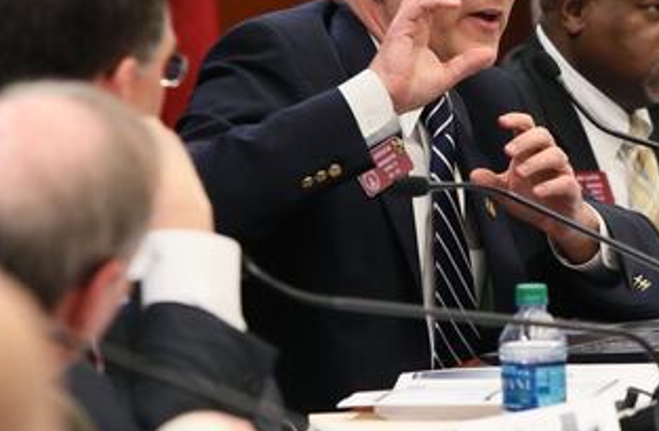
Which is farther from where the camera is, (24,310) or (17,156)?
(17,156)

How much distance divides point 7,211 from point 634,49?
17.5 feet

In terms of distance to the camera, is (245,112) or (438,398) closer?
(438,398)

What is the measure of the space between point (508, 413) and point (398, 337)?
1267 millimetres

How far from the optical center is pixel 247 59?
237 inches

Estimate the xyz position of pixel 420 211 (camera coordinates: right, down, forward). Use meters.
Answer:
(0.13, -0.01, 6.04)

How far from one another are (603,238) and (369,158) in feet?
1.71

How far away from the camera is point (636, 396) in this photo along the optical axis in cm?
447

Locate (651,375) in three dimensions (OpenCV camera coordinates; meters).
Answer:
(0.39, 0.19, 4.94)

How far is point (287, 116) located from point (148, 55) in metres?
1.85

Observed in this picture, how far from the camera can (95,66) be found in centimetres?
368

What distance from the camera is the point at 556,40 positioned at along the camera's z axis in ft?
27.1

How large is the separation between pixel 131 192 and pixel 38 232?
0.13 metres

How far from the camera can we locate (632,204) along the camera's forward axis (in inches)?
309

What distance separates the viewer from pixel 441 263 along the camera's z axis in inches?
235

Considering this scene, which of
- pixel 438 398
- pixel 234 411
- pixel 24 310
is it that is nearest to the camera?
pixel 24 310

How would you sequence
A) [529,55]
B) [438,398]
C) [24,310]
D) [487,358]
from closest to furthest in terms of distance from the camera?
[24,310]
[438,398]
[487,358]
[529,55]

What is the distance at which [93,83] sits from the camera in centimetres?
369

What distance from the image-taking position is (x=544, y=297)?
4.91 meters

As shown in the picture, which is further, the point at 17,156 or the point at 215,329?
the point at 215,329

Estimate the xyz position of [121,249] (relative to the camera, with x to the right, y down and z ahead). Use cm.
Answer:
(-15, 2, 287)

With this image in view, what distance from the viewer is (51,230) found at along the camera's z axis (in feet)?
9.14

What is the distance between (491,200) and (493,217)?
0.03m
